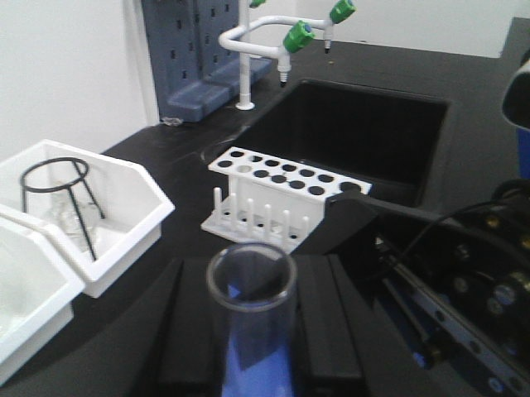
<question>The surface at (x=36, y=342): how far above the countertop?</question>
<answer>20 mm.</answer>
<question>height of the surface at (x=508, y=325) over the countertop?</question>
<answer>258 mm.</answer>
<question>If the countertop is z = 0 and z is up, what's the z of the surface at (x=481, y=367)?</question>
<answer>245 mm.</answer>
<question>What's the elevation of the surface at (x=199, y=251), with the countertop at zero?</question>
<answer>0 mm.</answer>
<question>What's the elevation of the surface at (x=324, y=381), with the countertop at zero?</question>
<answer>333 mm.</answer>
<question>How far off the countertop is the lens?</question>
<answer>406 mm.</answer>
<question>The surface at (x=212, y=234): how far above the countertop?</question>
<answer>0 mm.</answer>
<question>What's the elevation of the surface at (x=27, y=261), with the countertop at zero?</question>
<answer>84 mm.</answer>
